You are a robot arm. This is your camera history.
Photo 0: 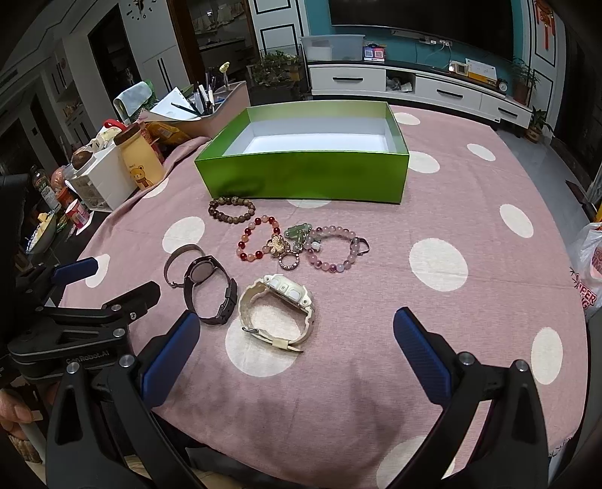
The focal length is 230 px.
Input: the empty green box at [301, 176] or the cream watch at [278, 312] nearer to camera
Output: cream watch
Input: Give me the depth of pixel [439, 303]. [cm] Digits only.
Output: 19.1
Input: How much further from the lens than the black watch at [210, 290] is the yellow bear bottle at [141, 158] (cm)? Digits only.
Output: 12.4
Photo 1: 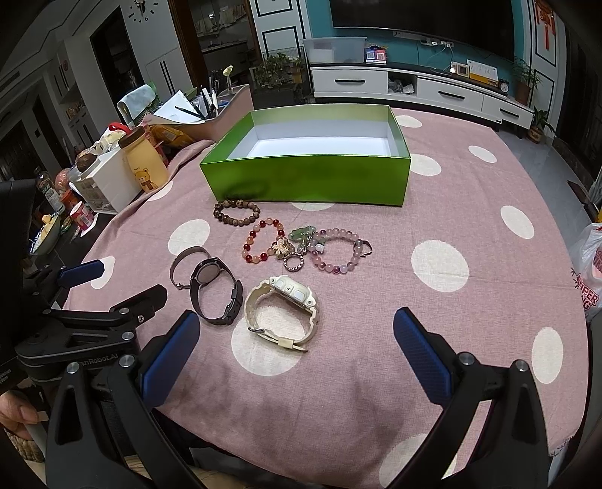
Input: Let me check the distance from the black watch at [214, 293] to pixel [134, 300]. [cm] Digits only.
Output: 12.2
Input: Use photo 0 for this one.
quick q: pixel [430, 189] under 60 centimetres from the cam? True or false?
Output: True
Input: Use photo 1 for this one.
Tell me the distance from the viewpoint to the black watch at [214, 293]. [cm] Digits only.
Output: 24.2
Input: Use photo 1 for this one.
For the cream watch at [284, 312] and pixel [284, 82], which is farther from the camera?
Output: pixel [284, 82]
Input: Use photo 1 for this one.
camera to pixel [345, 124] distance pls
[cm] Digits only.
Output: 39.4
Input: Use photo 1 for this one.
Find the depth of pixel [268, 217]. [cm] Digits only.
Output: 30.5
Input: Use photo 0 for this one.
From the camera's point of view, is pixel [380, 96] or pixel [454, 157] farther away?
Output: pixel [380, 96]
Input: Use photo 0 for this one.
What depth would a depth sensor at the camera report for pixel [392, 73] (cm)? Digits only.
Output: 134.8
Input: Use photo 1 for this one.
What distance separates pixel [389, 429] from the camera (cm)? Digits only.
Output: 13.3
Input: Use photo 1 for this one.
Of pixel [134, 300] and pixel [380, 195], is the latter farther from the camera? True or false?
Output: True
